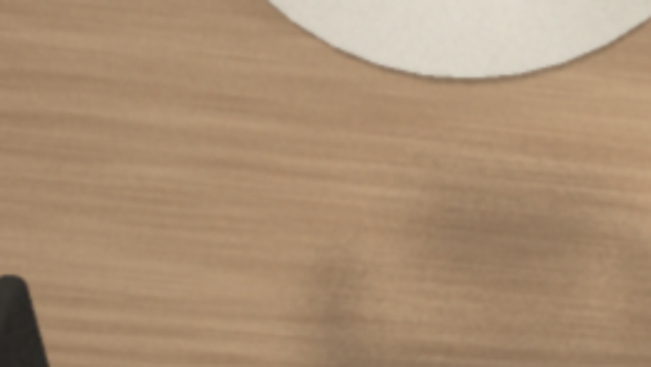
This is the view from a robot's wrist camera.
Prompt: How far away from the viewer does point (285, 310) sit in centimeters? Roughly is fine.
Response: 48

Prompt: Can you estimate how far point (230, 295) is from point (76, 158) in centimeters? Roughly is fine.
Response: 9

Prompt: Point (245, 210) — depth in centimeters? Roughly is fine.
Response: 45

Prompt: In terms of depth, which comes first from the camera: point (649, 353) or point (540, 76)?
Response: point (540, 76)

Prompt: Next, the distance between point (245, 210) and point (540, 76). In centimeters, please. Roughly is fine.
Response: 14

